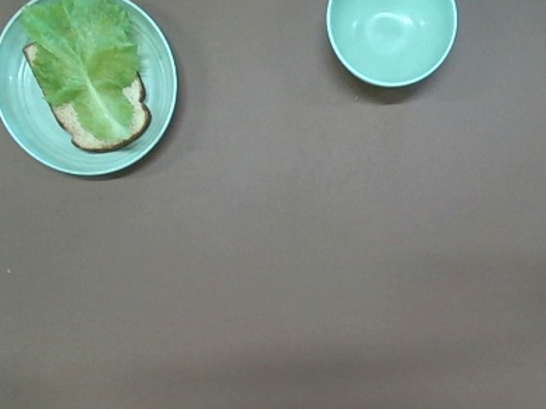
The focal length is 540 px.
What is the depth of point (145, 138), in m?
0.601
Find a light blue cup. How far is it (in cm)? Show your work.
Pixel: (393, 6)
Edges: (326, 19), (456, 19)
Span in the image = 456 − 326 = 130 px
Real span ≈ 13.5 cm
Depth = focal length × real span / span in the image = 540 × 13.5 / 130 = 56.1 cm
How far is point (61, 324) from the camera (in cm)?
63.1
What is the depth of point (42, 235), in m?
0.620
